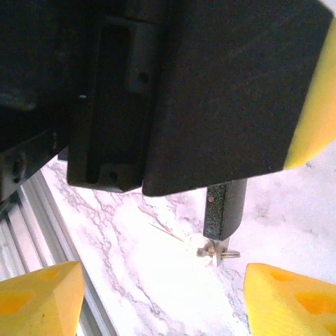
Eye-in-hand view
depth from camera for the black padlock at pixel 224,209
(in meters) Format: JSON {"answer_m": 0.096}
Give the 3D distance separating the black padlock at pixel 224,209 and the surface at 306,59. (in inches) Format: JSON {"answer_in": 2.1}
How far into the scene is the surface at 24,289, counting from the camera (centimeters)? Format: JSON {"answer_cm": 7.0}
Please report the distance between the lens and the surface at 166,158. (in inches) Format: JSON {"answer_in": 2.6}
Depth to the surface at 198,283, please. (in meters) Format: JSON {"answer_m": 0.210}
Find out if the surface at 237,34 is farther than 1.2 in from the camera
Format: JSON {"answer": true}
